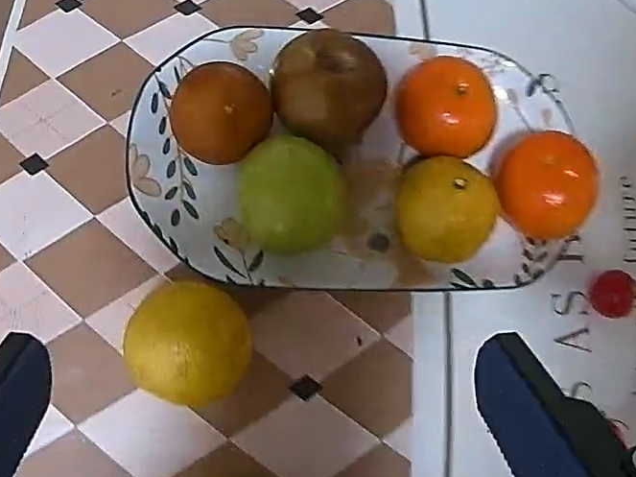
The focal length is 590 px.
| the loose yellow citrus seen at (188,342) real width | 6.1 cm |
| the loose yellow citrus seen at (188,342) / the oval floral plate seen at (543,265) distance | 20.6 cm |
| the loose yellow citrus seen at (188,342) camera depth | 25.6 cm |
